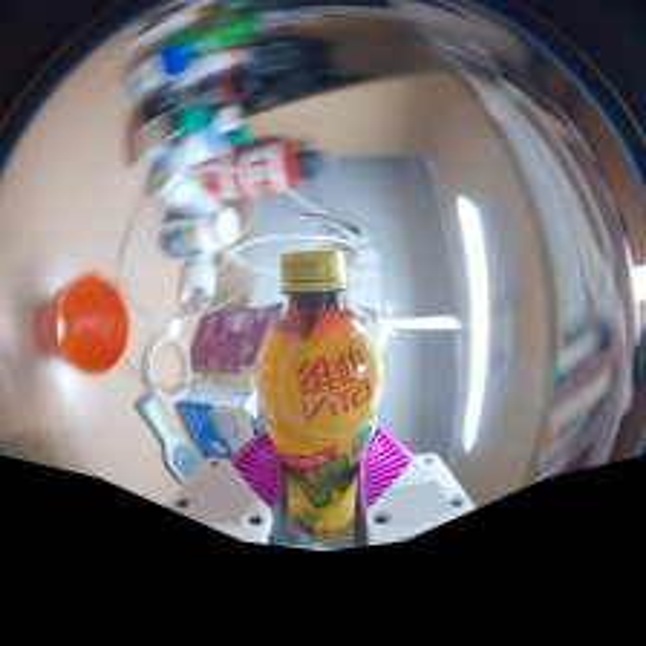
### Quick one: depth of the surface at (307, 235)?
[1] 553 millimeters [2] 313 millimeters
1

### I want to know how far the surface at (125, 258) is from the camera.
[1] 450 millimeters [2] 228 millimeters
2

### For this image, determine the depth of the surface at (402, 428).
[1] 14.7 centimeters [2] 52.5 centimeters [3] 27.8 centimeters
2

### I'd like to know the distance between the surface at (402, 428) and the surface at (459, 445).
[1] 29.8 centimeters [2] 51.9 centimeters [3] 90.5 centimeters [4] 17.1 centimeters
4

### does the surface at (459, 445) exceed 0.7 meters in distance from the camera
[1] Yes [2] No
2

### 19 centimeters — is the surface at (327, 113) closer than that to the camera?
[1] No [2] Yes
1

